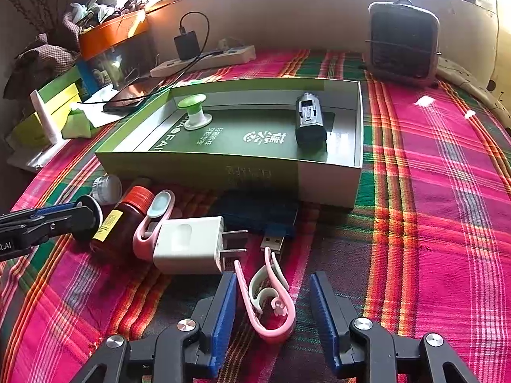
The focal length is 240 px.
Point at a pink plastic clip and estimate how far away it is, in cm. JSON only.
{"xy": [283, 304], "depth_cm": 11.1}
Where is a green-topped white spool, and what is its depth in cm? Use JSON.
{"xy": [192, 103], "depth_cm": 23.2}
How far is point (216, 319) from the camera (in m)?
0.08
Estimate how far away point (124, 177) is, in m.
0.21
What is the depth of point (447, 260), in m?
0.12
